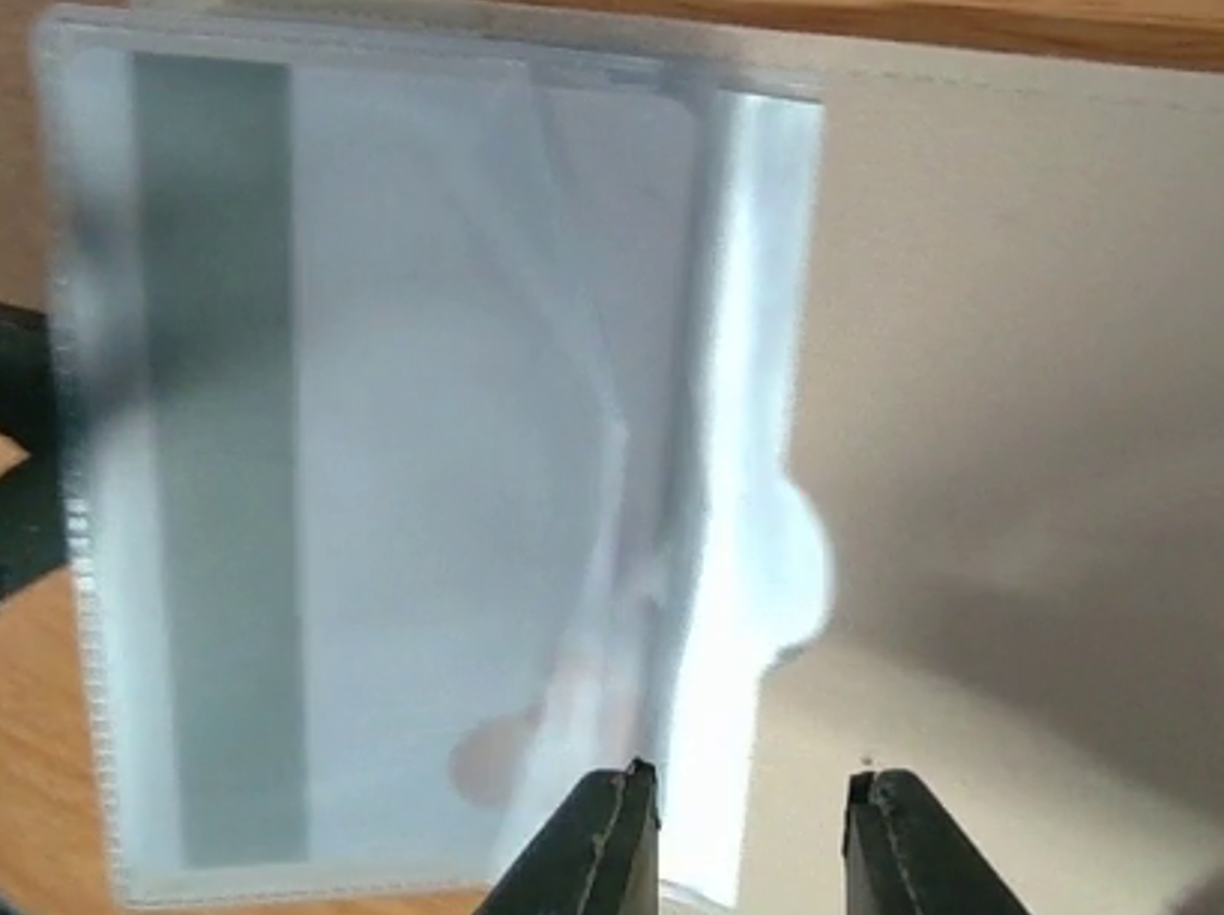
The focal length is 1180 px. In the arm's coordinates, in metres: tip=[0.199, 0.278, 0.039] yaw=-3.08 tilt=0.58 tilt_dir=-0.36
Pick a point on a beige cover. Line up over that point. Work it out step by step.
Beige cover: at (1174, 348)
Where the gripper would land: (873, 717)
Gap right in the picture ~ 0.025 m
Gap up in the picture ~ 0.039 m
Picture right, in the arm's axes = (cos(yaw), sin(yaw)) = (cos(-3.08), sin(-3.08)) = (-0.998, -0.062)
Picture up, in the arm's axes = (-sin(yaw), cos(yaw)) = (0.062, -0.998)
Move = gap right * picture right + gap up * picture up = 0.025 * (-0.998, -0.062) + 0.039 * (0.062, -0.998) = (-0.023, -0.040) m
Goal = tip + move = (0.199, 0.278) + (-0.023, -0.040) = (0.176, 0.238) m
Distance to move = sqrt((-0.023)**2 + (-0.040)**2) = 0.046 m
Lined up before the move (within 0.02 m)? 0.046 >= 0.02, so no
